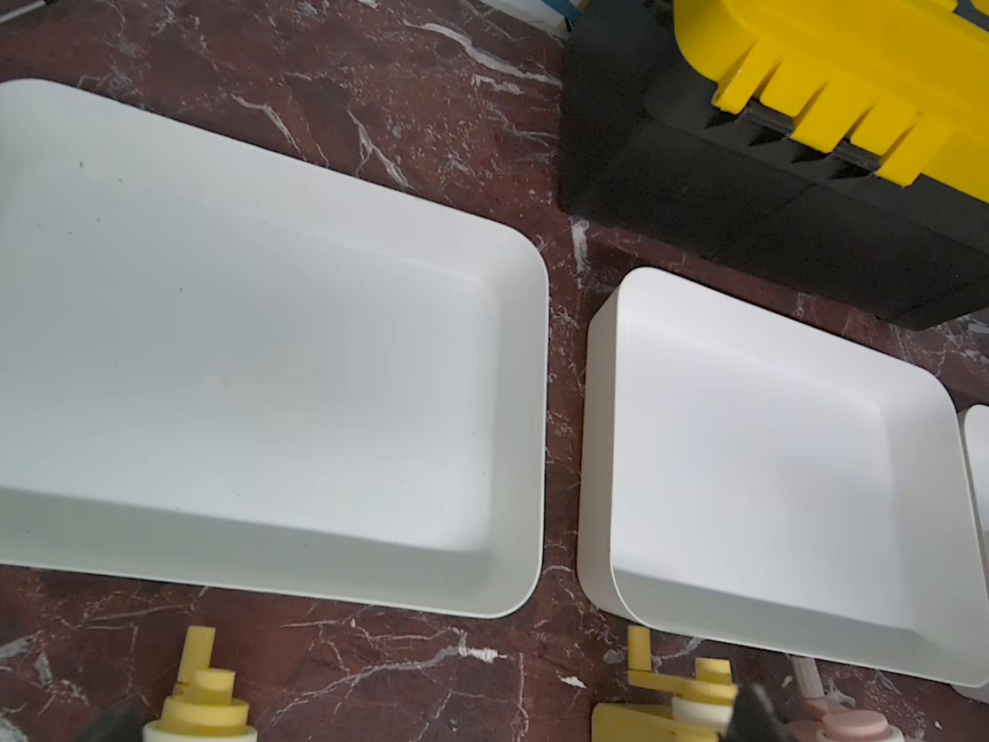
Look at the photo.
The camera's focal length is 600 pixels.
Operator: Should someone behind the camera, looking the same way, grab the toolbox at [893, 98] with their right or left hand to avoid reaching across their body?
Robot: right
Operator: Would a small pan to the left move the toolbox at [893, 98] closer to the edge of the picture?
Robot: yes
